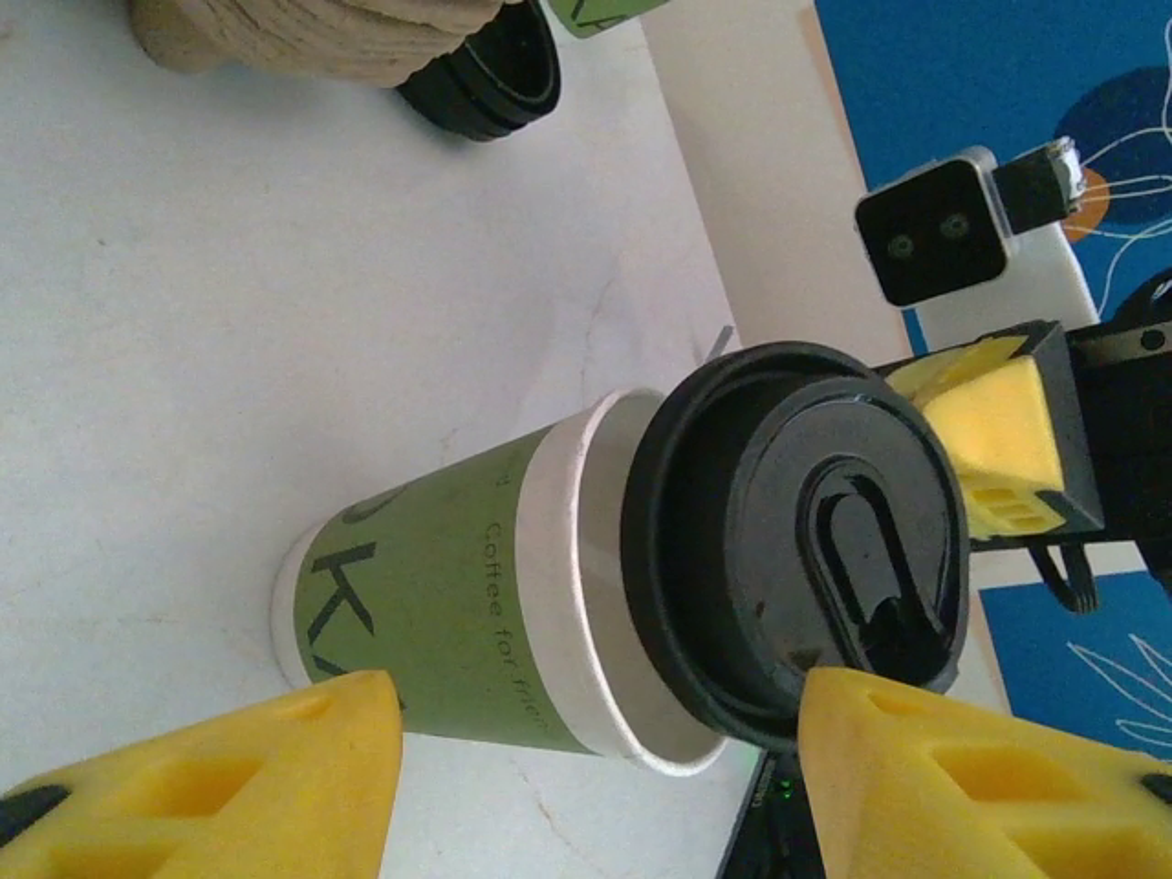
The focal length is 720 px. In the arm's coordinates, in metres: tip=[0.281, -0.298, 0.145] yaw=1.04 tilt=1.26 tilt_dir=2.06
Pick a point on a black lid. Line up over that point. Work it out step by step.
Black lid: pixel (795, 541)
Spot straight below the gripper: (99, 756)
Offset right in the image ≈ 0.050 m
Offset up in the image ≈ 0.035 m
Image right, in the arm's axes = (cos(yaw), sin(yaw)) = (cos(1.04), sin(1.04)) = (0.506, 0.862)
Image up, in the arm's axes = (-sin(yaw), cos(yaw)) = (-0.862, 0.506)
Move = offset right · image right + offset up · image up = 0.050 · (0.506, 0.862) + 0.035 · (-0.862, 0.506) = (-0.005, 0.061) m
Goal = tip + move = (0.281, -0.298) + (-0.005, 0.061) = (0.276, -0.237) m
Length of the move = √((-0.005)² + 0.061²) = 0.061 m
Lined up before moving (within 0.02 m)? 0.061 ≥ 0.02, so no
